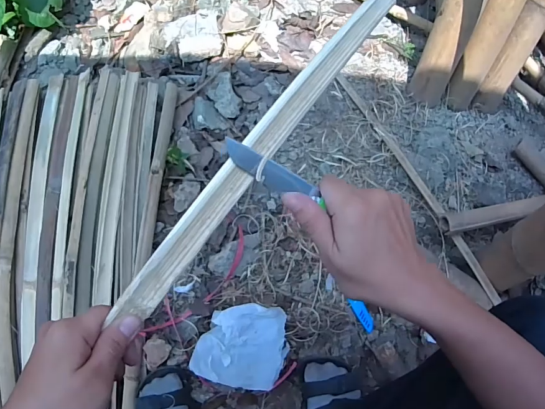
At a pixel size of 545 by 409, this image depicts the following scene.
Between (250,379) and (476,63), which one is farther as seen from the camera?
(476,63)

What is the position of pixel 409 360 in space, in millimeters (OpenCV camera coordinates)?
(261, 288, 642)

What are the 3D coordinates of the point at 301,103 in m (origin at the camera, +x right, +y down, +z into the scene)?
(0.023, -0.077, 0.287)

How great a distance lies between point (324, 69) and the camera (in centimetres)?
28.9

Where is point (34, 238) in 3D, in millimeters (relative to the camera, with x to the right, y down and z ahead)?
(-442, 63, 613)

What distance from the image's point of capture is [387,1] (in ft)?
0.996

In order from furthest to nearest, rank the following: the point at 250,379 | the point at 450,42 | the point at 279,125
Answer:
1. the point at 450,42
2. the point at 250,379
3. the point at 279,125

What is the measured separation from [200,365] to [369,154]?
54.9 cm

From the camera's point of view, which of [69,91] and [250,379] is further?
[69,91]

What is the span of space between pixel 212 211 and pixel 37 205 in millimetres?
547

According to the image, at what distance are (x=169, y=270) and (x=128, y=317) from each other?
45 mm

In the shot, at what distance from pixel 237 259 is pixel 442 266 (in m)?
0.380

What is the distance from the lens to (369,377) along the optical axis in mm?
646

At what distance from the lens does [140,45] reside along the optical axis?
91.4 centimetres

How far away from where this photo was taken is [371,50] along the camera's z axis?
96.9 centimetres

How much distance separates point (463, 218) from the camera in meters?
0.647

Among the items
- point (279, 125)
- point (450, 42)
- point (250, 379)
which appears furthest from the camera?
point (450, 42)

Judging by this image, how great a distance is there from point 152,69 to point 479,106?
0.849 m

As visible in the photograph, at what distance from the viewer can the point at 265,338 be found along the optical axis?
650 millimetres

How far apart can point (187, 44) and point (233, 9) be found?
6.48 inches

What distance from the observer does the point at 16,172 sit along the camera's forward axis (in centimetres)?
65.2

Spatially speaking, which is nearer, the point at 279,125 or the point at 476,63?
the point at 279,125

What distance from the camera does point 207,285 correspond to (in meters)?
0.699
